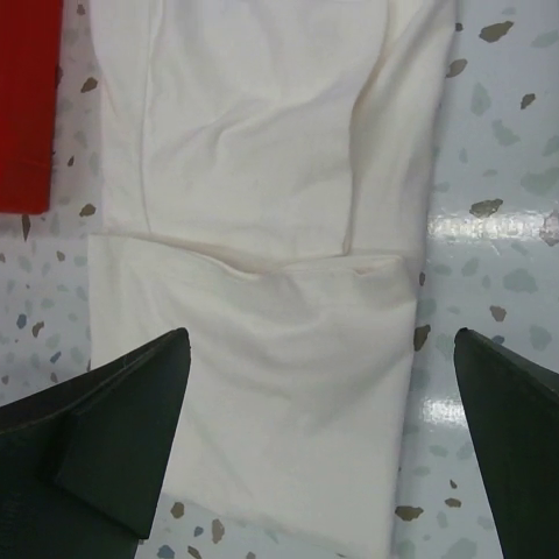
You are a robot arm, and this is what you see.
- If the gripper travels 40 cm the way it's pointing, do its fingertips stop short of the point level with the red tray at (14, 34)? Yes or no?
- no
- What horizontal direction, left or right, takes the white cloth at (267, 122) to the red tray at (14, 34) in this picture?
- left
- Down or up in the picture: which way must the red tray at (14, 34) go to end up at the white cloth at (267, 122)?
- down
